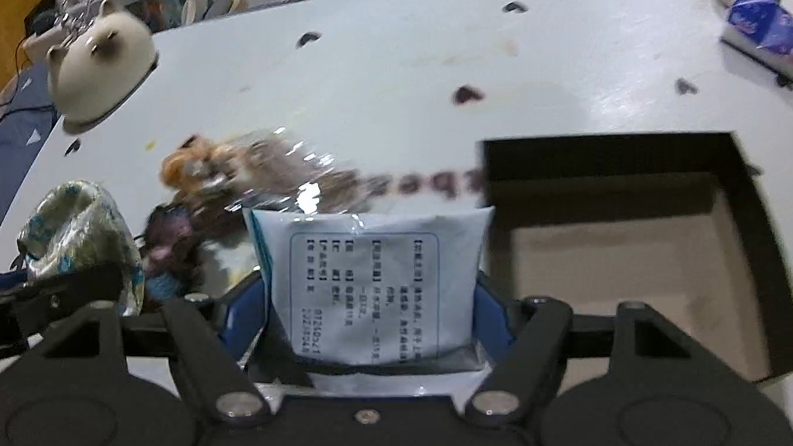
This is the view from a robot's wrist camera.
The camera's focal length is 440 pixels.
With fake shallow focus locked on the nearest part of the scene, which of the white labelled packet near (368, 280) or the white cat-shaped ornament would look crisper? the white labelled packet
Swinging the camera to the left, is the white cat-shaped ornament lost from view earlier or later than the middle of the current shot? later
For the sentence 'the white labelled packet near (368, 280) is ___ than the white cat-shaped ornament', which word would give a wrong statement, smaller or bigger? bigger
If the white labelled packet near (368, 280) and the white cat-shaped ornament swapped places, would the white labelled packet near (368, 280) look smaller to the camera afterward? yes
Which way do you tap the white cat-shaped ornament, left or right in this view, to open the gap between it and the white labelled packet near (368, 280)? left
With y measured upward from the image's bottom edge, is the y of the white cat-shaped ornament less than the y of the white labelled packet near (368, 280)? no
